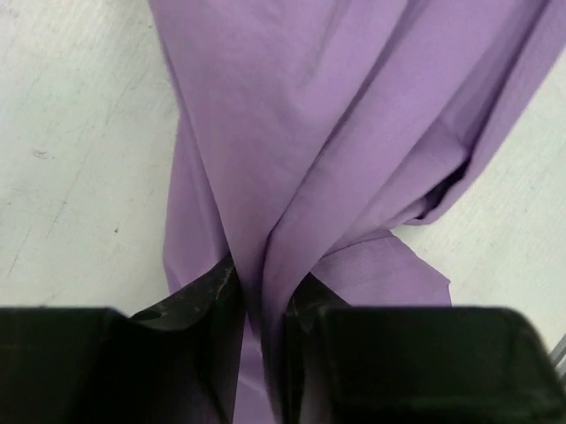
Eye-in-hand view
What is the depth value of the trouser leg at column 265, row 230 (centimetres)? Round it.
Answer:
13
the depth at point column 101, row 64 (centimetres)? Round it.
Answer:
17
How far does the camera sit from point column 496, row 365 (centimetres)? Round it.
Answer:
3
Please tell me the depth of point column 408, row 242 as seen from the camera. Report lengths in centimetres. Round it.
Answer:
21
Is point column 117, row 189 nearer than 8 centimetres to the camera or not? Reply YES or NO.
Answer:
NO
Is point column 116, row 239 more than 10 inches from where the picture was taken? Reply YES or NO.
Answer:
NO
